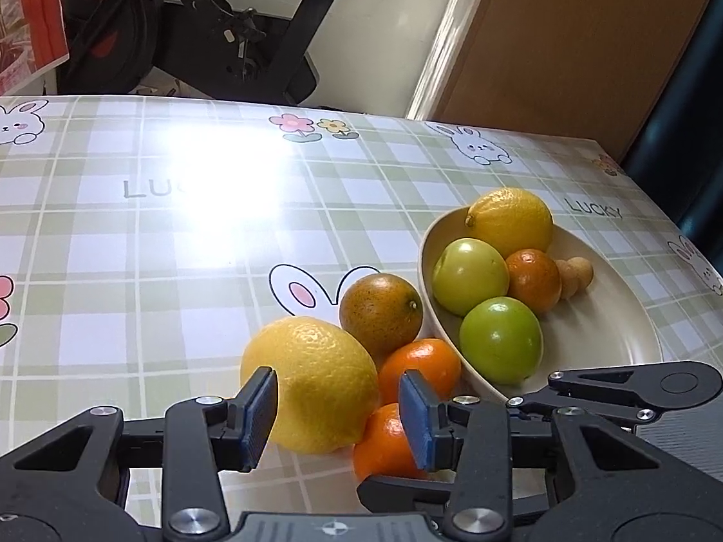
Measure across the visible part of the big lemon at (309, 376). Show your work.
Real span ≈ 5.8 cm
Edge pixels: (282, 318), (343, 447)
Span in the image = √((343 − 282)² + (447 − 318)²) = 143 px
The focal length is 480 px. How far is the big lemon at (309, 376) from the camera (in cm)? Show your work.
Depth = focal length × real span / span in the image = 480 × 5.8 / 143 = 19.5 cm
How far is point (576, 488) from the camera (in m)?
0.062
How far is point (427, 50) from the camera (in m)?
1.160
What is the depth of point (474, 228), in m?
0.313
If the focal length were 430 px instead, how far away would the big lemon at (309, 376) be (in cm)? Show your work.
Depth = focal length × real span / span in the image = 430 × 5.8 / 143 = 17.4 cm
